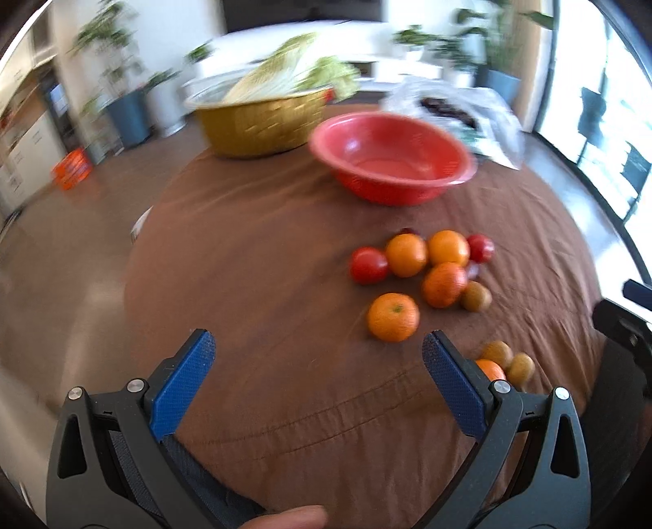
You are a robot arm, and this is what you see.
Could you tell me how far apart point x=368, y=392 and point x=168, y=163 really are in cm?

about 182.0 cm

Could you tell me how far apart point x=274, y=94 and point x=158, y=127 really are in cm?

about 215.2 cm

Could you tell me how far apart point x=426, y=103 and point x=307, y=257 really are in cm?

about 43.3 cm

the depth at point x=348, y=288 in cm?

about 21.2 cm

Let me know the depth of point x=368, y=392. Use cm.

about 15.8 cm

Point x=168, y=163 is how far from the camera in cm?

about 141.5 cm

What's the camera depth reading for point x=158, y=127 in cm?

about 167.1 cm

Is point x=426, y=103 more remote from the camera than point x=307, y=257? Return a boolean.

true

